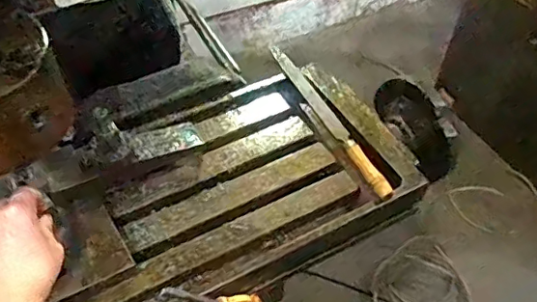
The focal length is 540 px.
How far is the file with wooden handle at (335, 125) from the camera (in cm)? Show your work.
Edge pixels: (271, 53), (389, 199)
Real size ≈ 23.7 cm
Size in pixels = √((389 - 271)² + (199 - 53)²) = 188 px
Distance = focal length × real size / size in pixels = 540 × 23.7 / 188 = 68.1 cm
